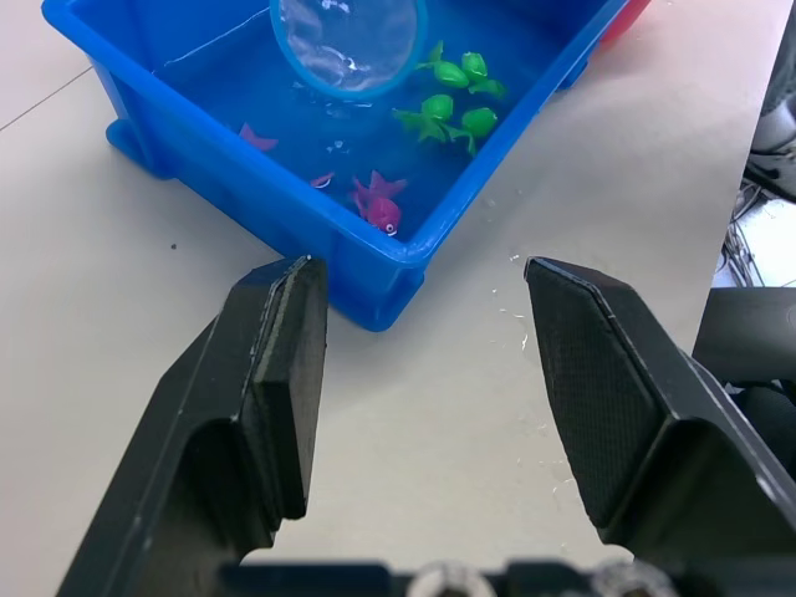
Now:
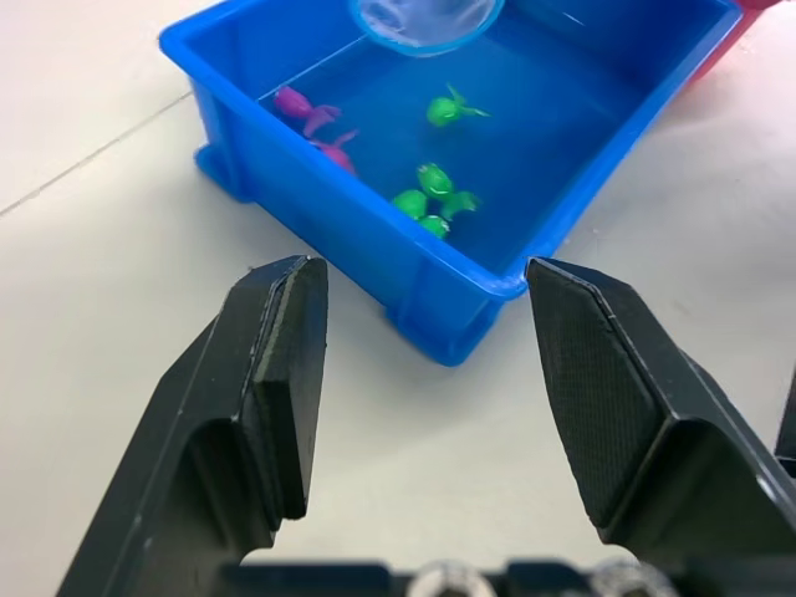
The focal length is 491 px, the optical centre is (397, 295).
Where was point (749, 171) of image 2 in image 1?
[668, 123]
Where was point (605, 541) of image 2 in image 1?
on the gripper
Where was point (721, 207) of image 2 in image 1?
[642, 160]
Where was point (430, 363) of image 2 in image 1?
[359, 329]
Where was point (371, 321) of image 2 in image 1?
hidden
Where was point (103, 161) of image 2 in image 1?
[10, 141]
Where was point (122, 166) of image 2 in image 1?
[31, 145]
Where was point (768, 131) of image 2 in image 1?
[687, 83]
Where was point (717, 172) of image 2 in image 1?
[638, 126]
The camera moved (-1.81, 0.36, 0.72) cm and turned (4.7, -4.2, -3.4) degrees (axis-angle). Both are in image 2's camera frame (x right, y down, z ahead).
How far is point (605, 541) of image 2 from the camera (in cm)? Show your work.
Match in image 1: it moves with the camera, so can't triangulate
Estimated depth ≈ 6.7 cm
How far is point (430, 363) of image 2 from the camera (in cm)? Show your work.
Match in image 1: (359, 329)
Lens distortion: small
Corrected for the turn = (359, 329) rotated by (-4.7, 4.2, 3.4) degrees = (392, 368)
Parallax in x = 392 − 430 = -38 px
Pixels from centre = 392 − 397 = -5 px
Depth = (focal length × move right − pixels from centre × move ahead) / parallax = (491 × (-1.81) − (-5) × 0.72) / (-38) = (-888.71 − (-3.6)) / (-38) = -885.11 / (-38) = 23.3 cm
